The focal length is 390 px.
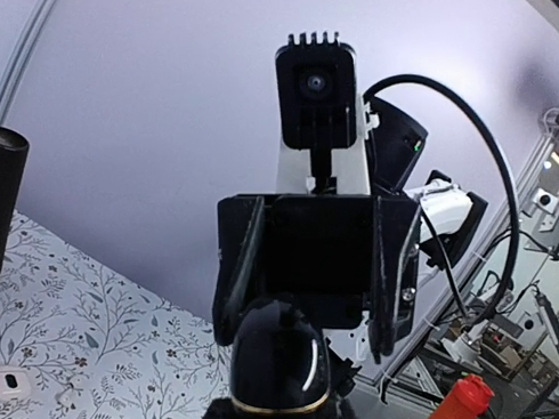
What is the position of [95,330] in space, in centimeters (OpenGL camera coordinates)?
(-27.5, -17.9, -51.8)

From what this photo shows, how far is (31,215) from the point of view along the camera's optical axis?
0.711m

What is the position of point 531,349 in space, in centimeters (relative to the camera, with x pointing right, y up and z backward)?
(296.1, -163.2, -371.4)

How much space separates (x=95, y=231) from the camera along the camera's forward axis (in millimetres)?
724

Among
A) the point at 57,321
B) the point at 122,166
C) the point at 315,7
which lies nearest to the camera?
the point at 57,321

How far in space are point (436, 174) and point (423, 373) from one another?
79.3 cm

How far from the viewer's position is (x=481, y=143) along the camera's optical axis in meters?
0.709

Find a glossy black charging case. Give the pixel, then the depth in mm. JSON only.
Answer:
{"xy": [280, 400], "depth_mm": 71}

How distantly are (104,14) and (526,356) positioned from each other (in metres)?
4.940

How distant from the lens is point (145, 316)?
24.56 inches

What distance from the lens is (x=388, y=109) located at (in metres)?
0.254

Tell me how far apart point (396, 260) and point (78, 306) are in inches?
21.84

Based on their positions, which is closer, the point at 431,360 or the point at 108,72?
the point at 108,72

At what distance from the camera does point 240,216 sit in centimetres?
17.0

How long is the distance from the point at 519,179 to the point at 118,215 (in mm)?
836

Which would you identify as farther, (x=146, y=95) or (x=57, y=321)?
(x=146, y=95)

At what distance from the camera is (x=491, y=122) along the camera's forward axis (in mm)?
700

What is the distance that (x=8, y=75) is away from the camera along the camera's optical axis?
62.0 cm
